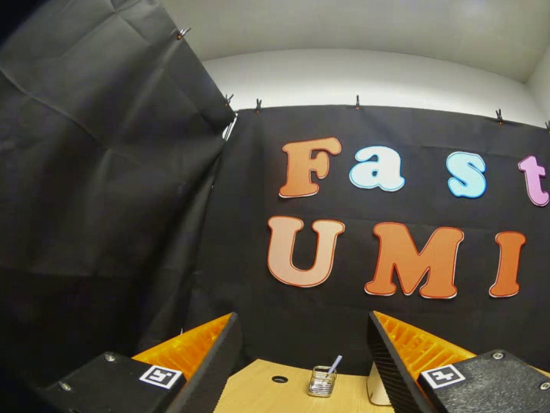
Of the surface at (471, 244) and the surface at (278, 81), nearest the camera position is the surface at (471, 244).
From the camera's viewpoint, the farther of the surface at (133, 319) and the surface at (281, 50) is the surface at (281, 50).
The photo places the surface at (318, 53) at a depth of 1580 mm.
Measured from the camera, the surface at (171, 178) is 868 mm away.
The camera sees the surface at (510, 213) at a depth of 616 mm.
